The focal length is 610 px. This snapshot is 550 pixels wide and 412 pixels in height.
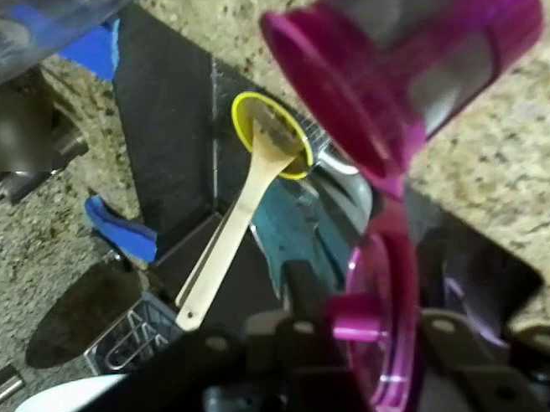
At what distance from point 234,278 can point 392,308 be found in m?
0.67

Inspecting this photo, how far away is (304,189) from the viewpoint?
60.2 centimetres

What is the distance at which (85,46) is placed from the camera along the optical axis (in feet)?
1.63

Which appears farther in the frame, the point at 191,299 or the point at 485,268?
the point at 191,299

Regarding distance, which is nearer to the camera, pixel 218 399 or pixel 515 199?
pixel 218 399

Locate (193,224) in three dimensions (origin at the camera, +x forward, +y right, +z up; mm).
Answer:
(924, -124, -29)

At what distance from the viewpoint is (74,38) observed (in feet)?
1.00

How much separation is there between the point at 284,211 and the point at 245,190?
9.7cm

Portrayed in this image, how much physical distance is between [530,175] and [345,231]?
285mm

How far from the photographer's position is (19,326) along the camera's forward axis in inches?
37.30

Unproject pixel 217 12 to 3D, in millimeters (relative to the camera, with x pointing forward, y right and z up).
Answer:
(371, -35, 114)

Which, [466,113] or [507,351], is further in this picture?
[466,113]

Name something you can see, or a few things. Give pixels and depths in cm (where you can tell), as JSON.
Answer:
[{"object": "magenta mesh cup", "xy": [506, 0]}, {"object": "dish rack", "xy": [134, 341], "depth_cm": 85.4}, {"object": "wooden spoon", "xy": [225, 239], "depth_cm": 61.8}]

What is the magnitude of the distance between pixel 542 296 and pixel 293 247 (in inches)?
15.50

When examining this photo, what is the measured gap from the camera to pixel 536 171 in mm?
289

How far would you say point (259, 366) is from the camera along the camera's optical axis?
117 mm

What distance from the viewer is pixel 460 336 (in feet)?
0.41

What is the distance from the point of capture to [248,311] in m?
0.81
